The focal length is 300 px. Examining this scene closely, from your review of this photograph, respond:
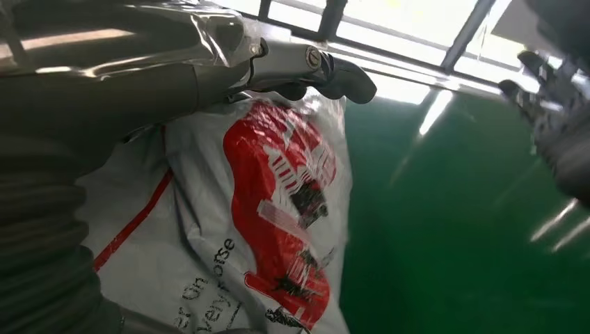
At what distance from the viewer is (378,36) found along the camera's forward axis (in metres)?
2.42

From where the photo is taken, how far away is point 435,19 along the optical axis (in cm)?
236.2

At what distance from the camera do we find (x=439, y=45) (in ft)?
8.09

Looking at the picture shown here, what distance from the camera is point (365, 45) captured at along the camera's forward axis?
96.32 inches

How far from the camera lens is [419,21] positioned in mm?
2370
